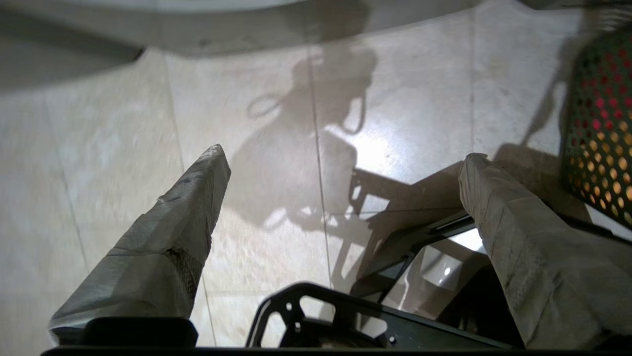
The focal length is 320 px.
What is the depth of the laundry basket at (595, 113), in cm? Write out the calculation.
Physical size ≈ 31.2 cm
Edge pixels: (595, 37), (595, 208)
Apparent size = 208 - 37 = 171 px
Depth = focal length × physical size / apparent size = 320 × 31.2 / 171 = 58.4 cm
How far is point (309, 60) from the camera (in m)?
0.704
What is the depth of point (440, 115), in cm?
69.9
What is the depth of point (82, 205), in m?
0.848
